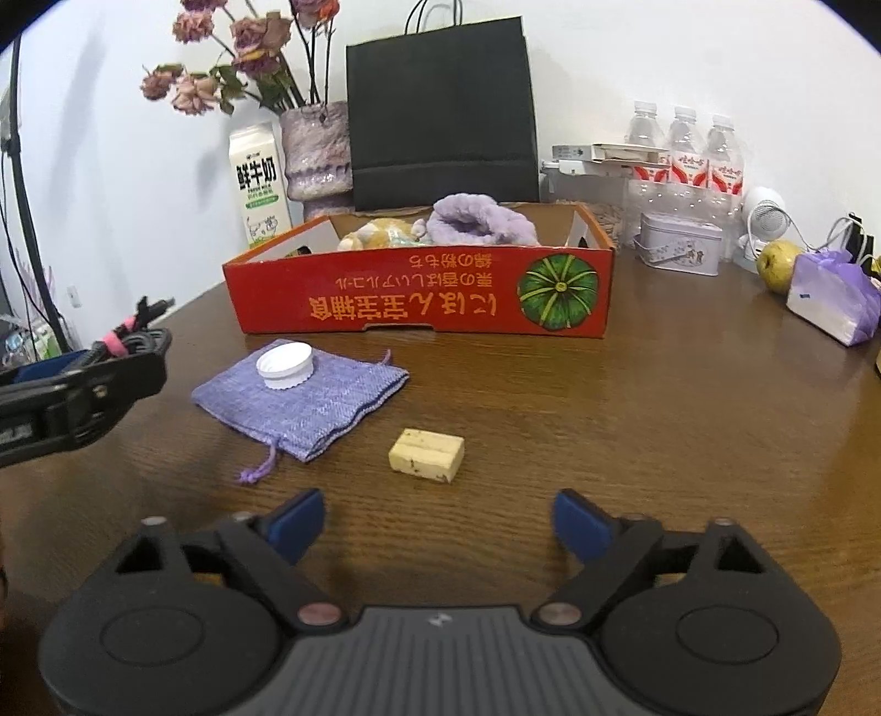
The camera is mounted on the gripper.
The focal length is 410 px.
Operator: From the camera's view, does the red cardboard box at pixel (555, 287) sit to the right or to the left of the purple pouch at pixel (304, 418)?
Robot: Right
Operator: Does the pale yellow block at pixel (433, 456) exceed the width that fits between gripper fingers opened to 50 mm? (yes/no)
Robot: No
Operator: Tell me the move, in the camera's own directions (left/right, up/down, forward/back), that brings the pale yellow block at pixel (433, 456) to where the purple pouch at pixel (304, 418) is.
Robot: Left: 76 mm / up: 15 mm / forward: 40 mm
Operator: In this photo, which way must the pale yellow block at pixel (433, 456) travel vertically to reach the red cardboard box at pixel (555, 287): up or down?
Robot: Up
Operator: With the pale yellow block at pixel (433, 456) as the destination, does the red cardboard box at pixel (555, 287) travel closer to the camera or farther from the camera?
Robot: Closer
